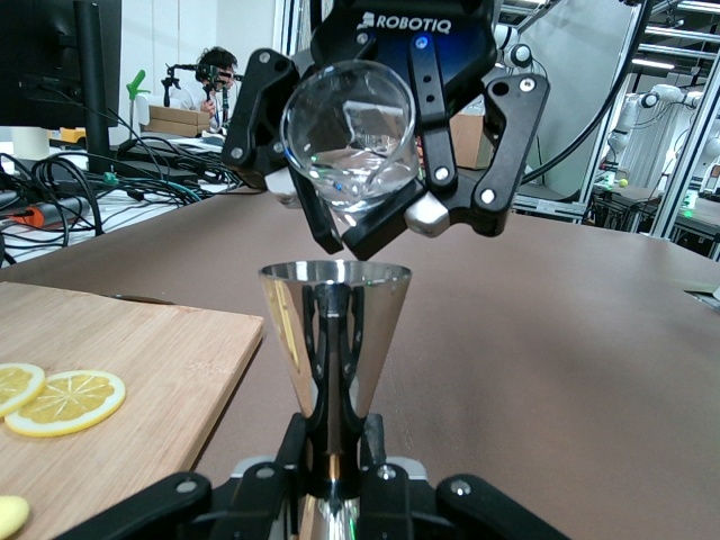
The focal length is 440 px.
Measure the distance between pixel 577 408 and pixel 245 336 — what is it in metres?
0.284

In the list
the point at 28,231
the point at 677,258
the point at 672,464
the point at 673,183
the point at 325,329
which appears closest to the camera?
the point at 325,329

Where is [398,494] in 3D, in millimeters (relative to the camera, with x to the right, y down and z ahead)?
(9, 54, 107)

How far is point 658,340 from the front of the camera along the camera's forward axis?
534 millimetres

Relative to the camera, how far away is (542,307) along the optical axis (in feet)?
1.915

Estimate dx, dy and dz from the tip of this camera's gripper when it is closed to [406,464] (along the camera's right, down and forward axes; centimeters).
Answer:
(2.3, -0.5, -3.3)

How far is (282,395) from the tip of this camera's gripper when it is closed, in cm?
16.9

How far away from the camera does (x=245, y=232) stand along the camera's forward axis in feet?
2.371

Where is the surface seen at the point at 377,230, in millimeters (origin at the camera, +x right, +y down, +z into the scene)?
(6, -20, 197)

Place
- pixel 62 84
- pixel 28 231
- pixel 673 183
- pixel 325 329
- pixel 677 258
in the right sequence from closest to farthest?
1. pixel 325 329
2. pixel 28 231
3. pixel 62 84
4. pixel 677 258
5. pixel 673 183

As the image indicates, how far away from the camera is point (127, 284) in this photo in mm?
465

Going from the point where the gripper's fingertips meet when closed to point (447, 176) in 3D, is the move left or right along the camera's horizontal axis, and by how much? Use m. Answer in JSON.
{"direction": "right", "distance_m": 0.047}

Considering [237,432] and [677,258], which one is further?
[677,258]

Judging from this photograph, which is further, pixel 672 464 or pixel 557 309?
pixel 557 309

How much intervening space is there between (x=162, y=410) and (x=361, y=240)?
0.168m

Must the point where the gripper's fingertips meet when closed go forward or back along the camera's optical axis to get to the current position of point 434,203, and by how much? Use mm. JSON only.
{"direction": "forward", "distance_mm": 29}

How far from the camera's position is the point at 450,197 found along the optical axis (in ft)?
0.630

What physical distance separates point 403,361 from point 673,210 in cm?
127.9

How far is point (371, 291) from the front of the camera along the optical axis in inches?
4.49

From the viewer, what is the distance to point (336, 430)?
12.8cm

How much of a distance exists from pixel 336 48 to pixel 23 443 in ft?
0.839

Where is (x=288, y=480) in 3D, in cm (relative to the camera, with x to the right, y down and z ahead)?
(-2.1, 5.8, 12.1)

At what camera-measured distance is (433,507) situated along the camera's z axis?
0.109 m

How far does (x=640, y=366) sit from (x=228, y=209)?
72.2cm

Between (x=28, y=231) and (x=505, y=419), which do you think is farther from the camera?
(x=28, y=231)

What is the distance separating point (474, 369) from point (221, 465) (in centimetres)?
23.9

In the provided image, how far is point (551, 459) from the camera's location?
0.299m
